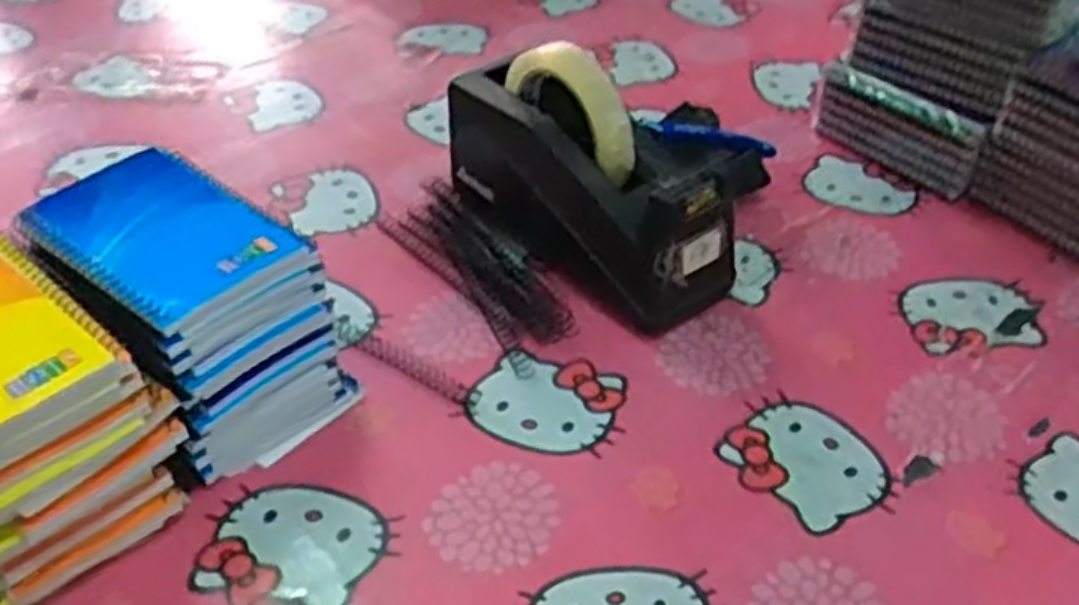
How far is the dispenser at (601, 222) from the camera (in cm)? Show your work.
Edge pixels: (453, 78), (727, 295)
Actual size ≈ 21.8 cm
Size in the image = √((727 - 453)² + (295 - 78)²) = 350 px
Focal length ≈ 990 px
Distance from the camera = focal length · actual size / size in the image = 990 · 21.8 / 350 = 61.7 cm
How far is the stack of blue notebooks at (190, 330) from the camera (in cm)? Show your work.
Edge pixels: (109, 164), (310, 435)
Actual size ≈ 17.9 cm
Size in the image = √((310 - 109)² + (435 - 164)²) = 337 px
Distance from the camera = focal length · actual size / size in the image = 990 · 17.9 / 337 = 52.6 cm
